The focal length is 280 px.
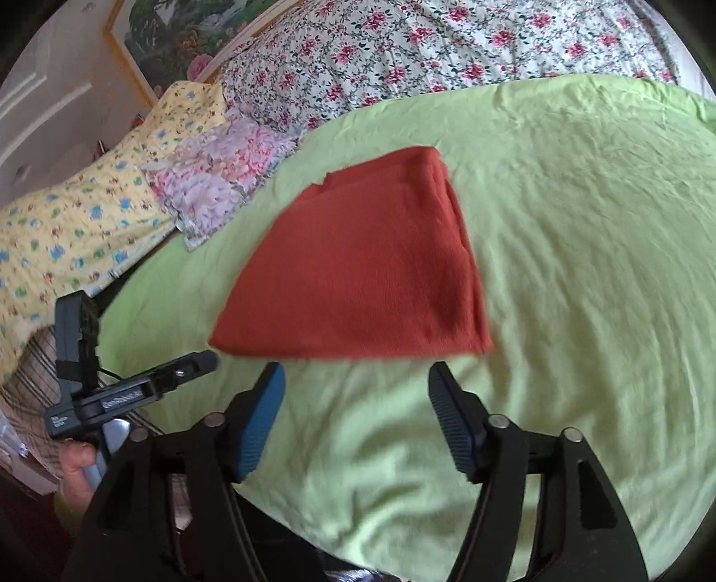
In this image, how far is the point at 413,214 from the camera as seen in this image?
22.3 cm

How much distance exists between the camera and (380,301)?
18.7 centimetres

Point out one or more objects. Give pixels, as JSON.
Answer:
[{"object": "yellow printed cover", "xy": [75, 215]}, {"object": "floral quilt", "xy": [425, 40]}]

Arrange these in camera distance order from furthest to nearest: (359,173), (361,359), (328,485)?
1. (359,173)
2. (361,359)
3. (328,485)

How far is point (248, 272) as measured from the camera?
279 millimetres

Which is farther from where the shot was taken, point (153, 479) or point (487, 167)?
point (487, 167)

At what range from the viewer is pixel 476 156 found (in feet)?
1.043

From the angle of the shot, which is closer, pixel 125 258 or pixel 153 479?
pixel 153 479

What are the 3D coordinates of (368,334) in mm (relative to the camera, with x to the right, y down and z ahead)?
(8, 23, 181)

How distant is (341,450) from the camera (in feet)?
0.522

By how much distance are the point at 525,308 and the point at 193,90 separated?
3.595 ft

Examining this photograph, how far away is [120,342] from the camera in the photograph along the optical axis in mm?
412

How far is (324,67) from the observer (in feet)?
1.592

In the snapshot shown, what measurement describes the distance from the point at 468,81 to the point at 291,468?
693 millimetres

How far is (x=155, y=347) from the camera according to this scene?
34.2 centimetres

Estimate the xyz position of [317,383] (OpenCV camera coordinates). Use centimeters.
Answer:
(-2.9, 6.4, 20.1)

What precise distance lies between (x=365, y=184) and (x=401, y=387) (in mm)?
227

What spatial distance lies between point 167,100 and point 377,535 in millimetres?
1155
